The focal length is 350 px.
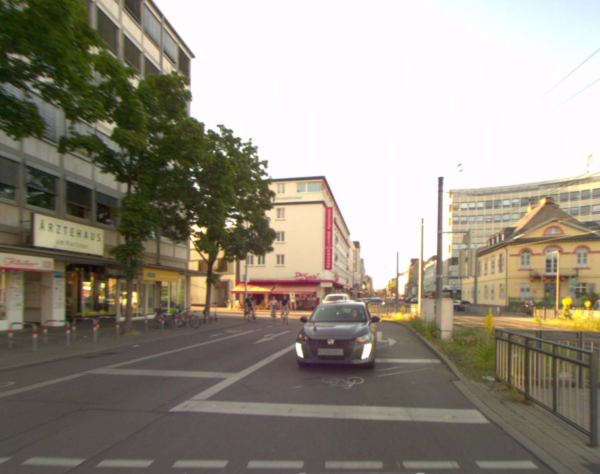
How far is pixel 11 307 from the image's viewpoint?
44.2 feet

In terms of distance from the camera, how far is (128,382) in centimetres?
679

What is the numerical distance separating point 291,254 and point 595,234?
35412 mm

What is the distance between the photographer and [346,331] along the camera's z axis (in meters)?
7.85

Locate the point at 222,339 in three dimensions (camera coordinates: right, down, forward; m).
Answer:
(-3.24, 4.27, 14.04)

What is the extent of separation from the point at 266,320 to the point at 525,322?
17.5 meters

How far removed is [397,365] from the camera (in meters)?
8.24

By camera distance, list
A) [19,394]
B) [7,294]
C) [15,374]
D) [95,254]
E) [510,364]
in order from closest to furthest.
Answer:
[510,364]
[19,394]
[15,374]
[7,294]
[95,254]

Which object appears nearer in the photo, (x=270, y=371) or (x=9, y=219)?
(x=270, y=371)

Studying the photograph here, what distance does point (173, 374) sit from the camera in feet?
24.3

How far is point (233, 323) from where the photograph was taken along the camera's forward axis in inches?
827

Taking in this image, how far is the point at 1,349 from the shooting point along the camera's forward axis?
33.0ft

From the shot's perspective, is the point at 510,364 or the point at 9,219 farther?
the point at 9,219

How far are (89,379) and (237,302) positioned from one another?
3686 cm

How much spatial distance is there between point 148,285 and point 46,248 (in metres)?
8.61

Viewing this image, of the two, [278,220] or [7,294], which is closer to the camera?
[7,294]

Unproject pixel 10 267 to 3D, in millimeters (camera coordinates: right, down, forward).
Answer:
(-10043, 1110, 12188)

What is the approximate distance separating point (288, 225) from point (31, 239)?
31.7 meters

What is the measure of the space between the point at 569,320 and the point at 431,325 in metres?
14.4

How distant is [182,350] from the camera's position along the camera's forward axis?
36.4 feet

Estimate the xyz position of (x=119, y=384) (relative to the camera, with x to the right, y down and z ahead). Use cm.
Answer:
(-361, 292, 657)

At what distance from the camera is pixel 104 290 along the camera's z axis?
20053 mm

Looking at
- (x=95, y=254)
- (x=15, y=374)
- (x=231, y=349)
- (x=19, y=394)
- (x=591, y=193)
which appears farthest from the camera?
(x=591, y=193)
